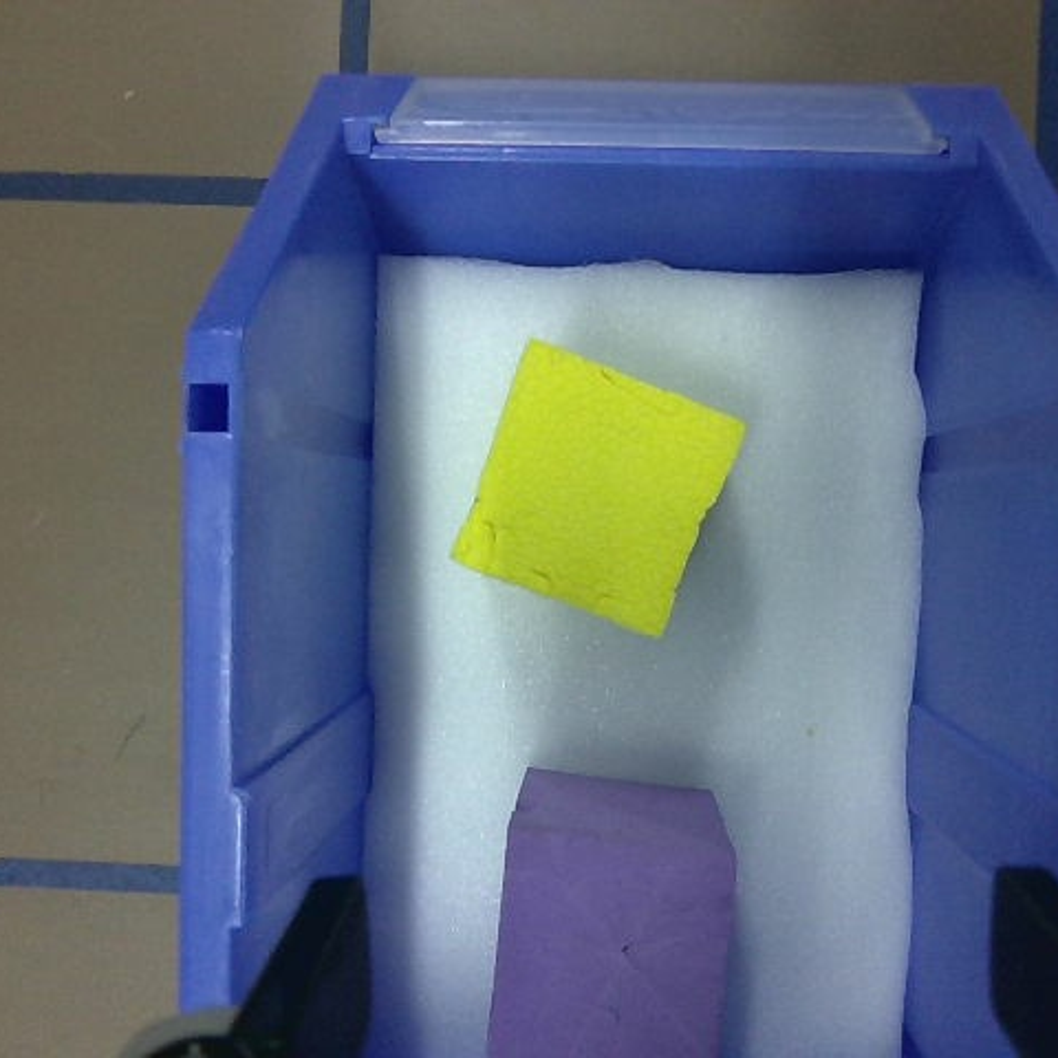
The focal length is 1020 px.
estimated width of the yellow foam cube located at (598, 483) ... 0.056 m
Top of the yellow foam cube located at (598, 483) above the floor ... 0.092 m
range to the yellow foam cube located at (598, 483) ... 0.257 m
